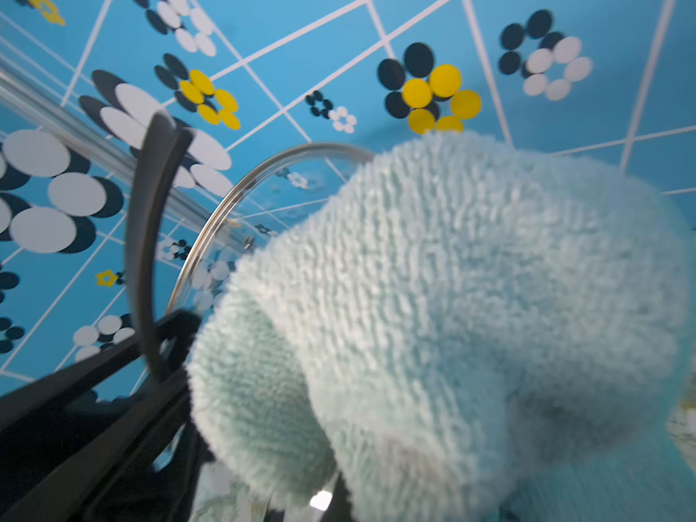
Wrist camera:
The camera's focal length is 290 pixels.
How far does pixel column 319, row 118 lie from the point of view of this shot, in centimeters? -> 40.5 centimeters
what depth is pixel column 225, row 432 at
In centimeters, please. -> 6.8 centimeters
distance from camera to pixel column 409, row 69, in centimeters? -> 30.6 centimeters
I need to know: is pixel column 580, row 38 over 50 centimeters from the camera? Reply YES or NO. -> NO
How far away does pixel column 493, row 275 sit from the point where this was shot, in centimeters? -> 5.0 centimeters
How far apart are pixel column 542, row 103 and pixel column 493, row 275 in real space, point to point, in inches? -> 12.9 inches
